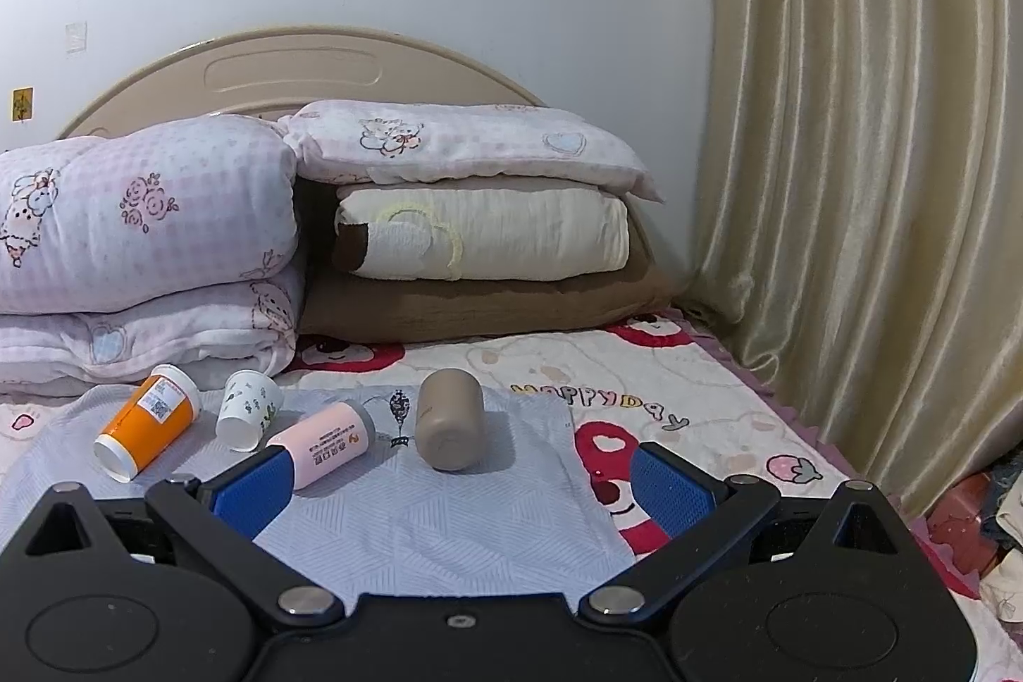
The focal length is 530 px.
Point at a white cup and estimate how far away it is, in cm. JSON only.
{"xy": [247, 408], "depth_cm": 56.2}
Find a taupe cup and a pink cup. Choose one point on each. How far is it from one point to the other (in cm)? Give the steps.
Taupe cup: at (449, 430), depth ≈ 53.7 cm
Pink cup: at (325, 441), depth ≈ 51.9 cm
Difference across the image ≈ 12.7 cm
Depth difference = 53.7 - 51.9 = 1.8 cm
Distance = √(difference across the image² + depth difference²) = √(12.7² + 1.8²) = 12.8 cm
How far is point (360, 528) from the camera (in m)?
0.475
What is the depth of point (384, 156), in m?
0.771
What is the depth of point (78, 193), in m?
0.566
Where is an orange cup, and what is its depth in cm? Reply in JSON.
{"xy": [146, 426], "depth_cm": 50.6}
